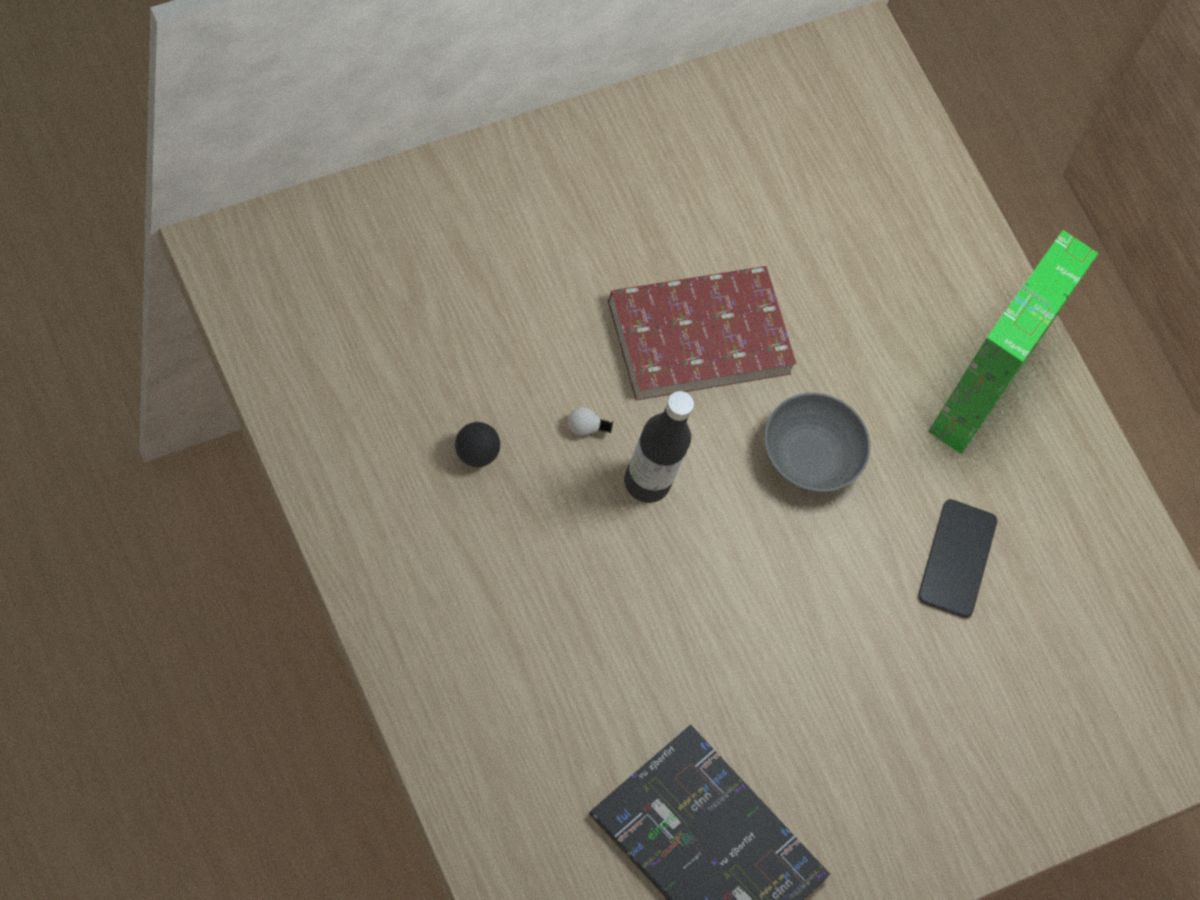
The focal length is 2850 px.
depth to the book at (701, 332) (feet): 11.9
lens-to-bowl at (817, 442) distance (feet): 11.9
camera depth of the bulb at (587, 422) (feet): 11.6
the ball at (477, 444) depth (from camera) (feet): 11.5
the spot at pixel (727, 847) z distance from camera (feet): 11.1
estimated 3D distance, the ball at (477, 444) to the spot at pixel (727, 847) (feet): 1.9
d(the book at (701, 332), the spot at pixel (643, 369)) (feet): 0.3
